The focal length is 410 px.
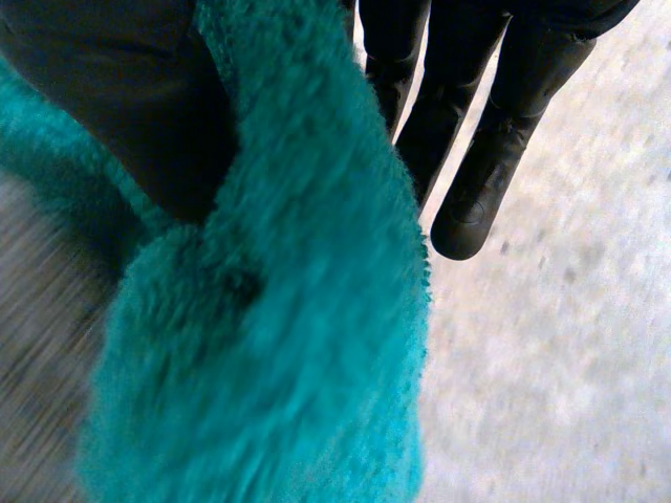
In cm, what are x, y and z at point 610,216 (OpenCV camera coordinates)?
(29.8, -3.4, 43.8)

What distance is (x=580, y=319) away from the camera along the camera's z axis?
1.480ft

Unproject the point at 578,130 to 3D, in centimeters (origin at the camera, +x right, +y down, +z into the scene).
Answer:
(26.4, -12.6, 43.9)

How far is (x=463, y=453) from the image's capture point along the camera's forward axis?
0.487 meters

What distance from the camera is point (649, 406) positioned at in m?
0.443

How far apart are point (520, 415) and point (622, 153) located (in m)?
0.308

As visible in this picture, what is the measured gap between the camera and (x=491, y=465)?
1.580ft

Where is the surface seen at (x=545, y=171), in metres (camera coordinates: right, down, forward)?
(0.233, -0.084, 0.448)

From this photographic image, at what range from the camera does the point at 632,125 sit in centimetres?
42.8

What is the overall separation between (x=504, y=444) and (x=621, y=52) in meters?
0.447

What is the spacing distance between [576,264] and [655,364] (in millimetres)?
134

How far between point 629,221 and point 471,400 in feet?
0.859

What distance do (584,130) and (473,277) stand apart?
196 mm

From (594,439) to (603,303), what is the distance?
154 mm

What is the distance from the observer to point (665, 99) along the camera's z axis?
421mm

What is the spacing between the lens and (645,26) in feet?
1.379

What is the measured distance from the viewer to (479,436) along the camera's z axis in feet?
1.582

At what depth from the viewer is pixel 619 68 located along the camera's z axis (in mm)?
427
